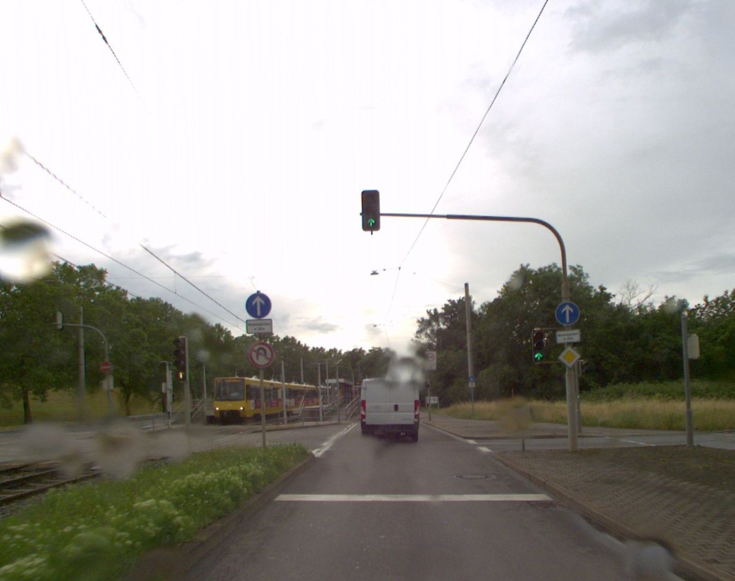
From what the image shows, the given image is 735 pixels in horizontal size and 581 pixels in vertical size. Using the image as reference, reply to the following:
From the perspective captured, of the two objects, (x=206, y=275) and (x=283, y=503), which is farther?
(x=206, y=275)

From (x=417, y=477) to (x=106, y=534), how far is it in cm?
651

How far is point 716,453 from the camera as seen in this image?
1123 cm

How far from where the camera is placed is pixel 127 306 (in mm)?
73579

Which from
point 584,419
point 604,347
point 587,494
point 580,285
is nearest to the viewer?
point 587,494

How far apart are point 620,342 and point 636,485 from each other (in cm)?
3913

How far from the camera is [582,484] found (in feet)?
26.4

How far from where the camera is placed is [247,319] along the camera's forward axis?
12.9 m

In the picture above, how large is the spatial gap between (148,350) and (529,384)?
4724 centimetres

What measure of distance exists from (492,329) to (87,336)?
32095 millimetres

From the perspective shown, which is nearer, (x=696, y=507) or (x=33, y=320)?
(x=696, y=507)

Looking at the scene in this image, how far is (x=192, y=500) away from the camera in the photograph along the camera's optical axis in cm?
600

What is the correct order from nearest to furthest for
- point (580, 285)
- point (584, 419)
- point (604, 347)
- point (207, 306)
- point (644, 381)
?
point (207, 306) < point (584, 419) < point (644, 381) < point (604, 347) < point (580, 285)

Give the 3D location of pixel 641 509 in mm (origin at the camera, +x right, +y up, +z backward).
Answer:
(3340, -2597, -6309)

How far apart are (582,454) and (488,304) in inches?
1544

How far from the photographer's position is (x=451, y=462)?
11.8m

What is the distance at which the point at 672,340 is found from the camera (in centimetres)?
4186

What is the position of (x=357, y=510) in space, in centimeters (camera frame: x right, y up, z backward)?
(-13, -283, -689)

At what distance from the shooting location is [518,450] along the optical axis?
13.1 m

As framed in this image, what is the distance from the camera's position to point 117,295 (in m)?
67.9

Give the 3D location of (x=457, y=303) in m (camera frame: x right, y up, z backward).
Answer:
(10.80, -1.71, -66.79)

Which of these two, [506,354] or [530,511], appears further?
[506,354]

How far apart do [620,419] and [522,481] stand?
16296mm
